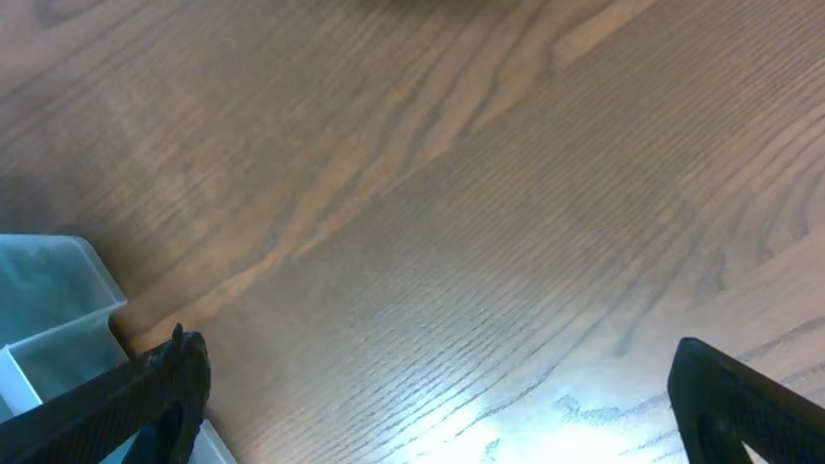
Input: How far ahead along the tool axis is the container at (45,320) from the TCP (cm)?
Output: 15.3 cm.
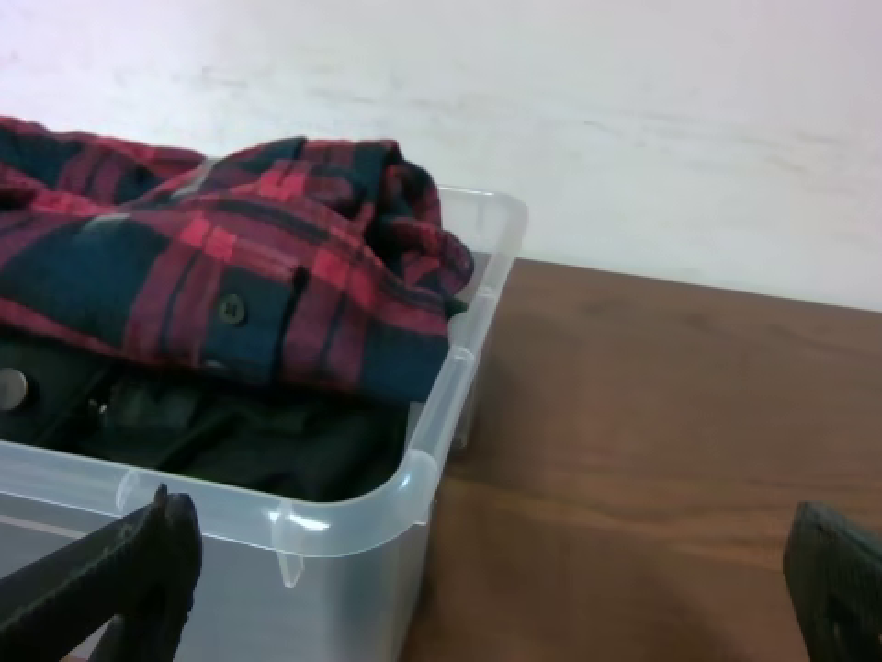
Input: How far ahead along the tool axis is the shirt at (186,260) from the TCP (cm)?
Output: 12.7 cm.
